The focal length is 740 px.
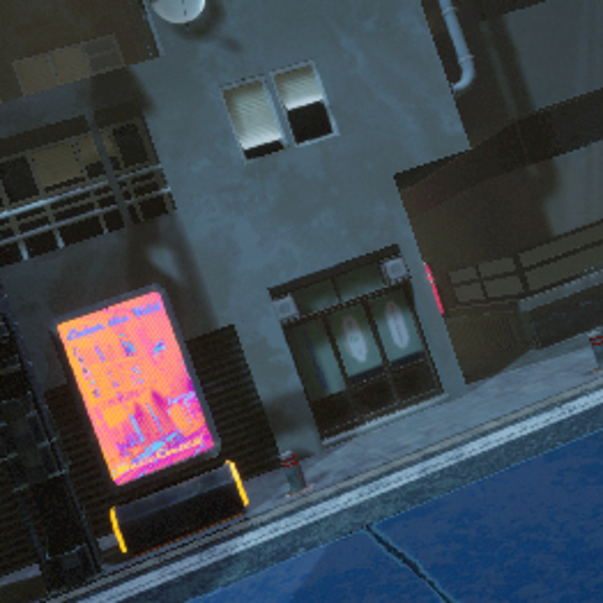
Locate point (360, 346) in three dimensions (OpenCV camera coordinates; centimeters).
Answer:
(101, 80, 1283)

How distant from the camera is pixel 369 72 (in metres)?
12.7

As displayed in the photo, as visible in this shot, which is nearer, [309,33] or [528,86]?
[309,33]

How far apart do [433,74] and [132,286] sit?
20.7 feet

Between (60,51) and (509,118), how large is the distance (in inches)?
383

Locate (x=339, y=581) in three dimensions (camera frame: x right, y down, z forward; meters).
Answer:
(0.08, 0.57, 1.49)

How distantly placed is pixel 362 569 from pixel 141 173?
36.5 ft

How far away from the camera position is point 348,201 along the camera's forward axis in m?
12.5

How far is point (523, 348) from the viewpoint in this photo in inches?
602

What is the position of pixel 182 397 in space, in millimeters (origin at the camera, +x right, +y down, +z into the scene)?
(-1945, 1580, 11963)

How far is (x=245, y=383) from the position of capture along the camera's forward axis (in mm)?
12153

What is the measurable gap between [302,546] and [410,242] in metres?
6.24

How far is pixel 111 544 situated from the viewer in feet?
35.8

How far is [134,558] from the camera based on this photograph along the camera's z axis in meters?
9.73

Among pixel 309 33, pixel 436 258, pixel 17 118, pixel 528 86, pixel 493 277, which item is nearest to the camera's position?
pixel 17 118

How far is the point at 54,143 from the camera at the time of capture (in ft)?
41.6

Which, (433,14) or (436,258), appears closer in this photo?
(433,14)

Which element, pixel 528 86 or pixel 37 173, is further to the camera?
pixel 528 86

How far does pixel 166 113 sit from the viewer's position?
12.1m

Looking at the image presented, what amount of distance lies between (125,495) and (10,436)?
9.42 feet

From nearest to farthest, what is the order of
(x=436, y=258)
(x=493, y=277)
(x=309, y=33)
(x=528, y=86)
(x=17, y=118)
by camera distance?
(x=17, y=118)
(x=309, y=33)
(x=528, y=86)
(x=493, y=277)
(x=436, y=258)

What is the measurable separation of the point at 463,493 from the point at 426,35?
12418mm

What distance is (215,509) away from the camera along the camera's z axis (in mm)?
9939
